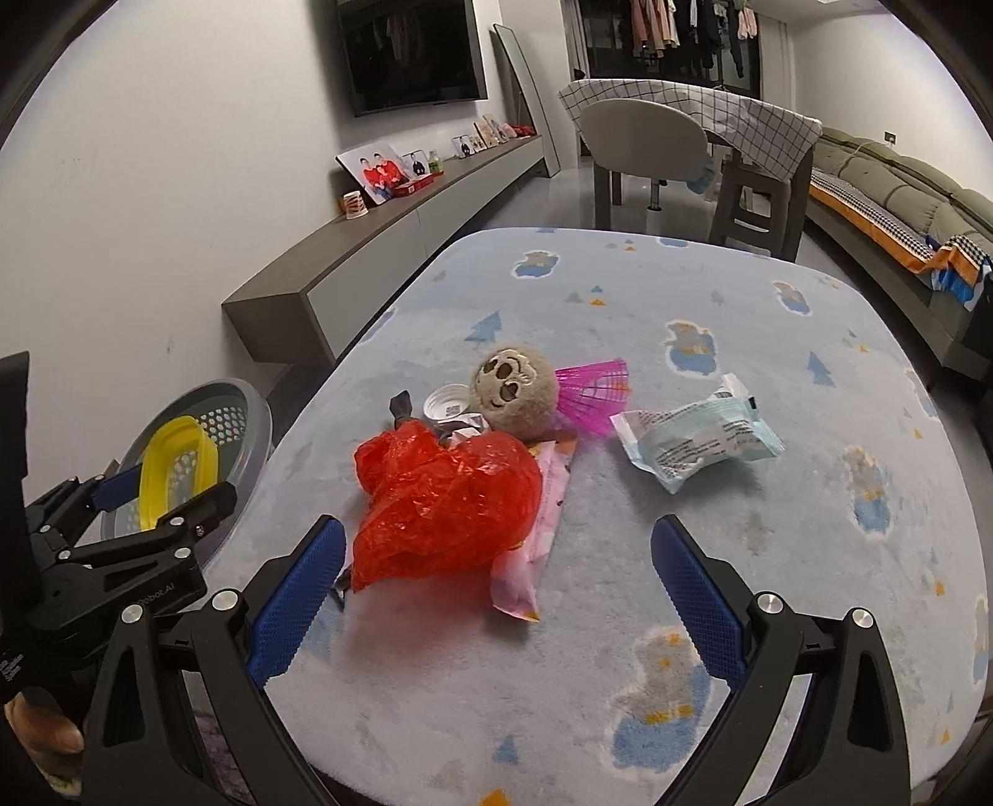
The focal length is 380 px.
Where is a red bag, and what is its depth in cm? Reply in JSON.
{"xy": [442, 510], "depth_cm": 14.8}
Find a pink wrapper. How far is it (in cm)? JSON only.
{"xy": [515, 575], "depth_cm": 18.6}
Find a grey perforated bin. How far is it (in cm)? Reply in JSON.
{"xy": [233, 412], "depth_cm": 38.4}
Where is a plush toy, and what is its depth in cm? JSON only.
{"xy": [515, 384], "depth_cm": 25.0}
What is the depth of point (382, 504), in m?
0.162
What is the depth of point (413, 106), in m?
1.193
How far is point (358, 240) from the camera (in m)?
0.834
